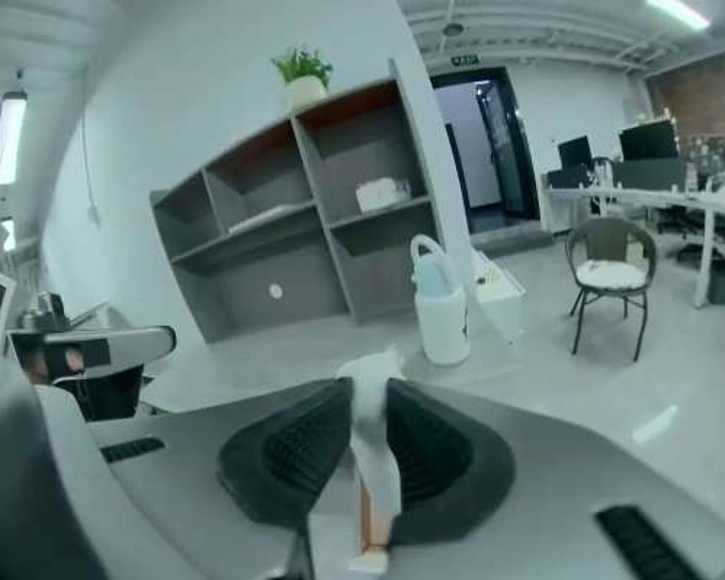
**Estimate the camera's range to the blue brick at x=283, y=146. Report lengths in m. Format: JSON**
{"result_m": null}

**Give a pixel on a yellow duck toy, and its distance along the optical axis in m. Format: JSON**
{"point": null, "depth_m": null}

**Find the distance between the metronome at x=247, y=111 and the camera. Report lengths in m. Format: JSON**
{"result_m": null}

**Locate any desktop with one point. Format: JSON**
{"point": [336, 342]}

